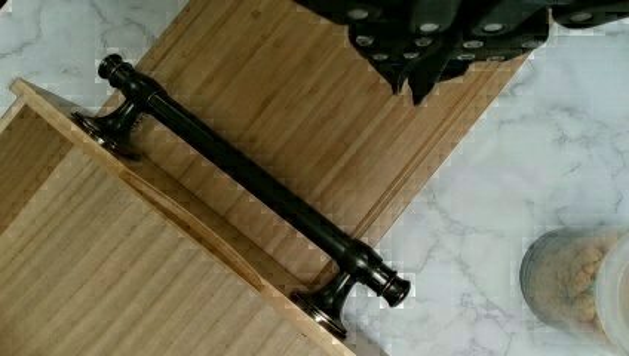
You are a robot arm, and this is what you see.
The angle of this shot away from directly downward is 8°.
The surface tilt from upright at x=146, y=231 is 89°.
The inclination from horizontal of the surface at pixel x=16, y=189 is 90°.
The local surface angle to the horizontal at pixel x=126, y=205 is 1°.
